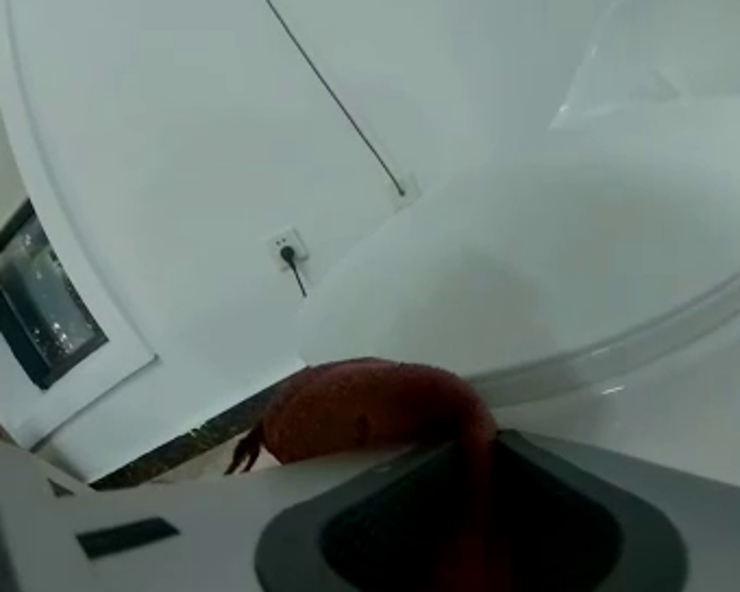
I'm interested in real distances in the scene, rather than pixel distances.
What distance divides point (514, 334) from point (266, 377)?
3.219 feet

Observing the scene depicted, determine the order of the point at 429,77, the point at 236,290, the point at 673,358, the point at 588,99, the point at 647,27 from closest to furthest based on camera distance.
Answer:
the point at 673,358 < the point at 647,27 < the point at 588,99 < the point at 429,77 < the point at 236,290

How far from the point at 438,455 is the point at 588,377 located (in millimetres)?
61

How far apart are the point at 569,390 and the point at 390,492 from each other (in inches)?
2.91

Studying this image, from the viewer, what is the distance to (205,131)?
0.792m

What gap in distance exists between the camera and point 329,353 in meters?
0.182

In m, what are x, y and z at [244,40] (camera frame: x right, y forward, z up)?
(-0.355, 0.712, 0.608)

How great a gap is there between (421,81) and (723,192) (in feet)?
2.734

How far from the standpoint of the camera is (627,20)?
0.804 ft

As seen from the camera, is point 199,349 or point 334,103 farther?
point 199,349

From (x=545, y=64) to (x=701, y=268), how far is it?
3.188ft

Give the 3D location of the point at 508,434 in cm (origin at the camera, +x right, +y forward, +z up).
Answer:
(4.1, 9.4, -4.5)

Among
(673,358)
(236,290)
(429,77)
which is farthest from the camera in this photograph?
(236,290)

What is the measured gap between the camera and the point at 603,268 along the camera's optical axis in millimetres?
109

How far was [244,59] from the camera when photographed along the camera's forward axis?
0.730m

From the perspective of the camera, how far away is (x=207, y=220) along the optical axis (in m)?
0.872

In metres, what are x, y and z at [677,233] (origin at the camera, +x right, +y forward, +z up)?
(0.125, 0.094, 0.025)

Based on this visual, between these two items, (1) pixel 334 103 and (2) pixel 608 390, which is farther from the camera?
(1) pixel 334 103

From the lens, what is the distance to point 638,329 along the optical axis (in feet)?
0.284

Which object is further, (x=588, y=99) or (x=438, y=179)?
(x=438, y=179)

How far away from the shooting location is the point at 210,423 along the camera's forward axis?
3.376 feet

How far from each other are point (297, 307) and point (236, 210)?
11.90 inches

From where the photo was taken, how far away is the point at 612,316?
0.091 meters
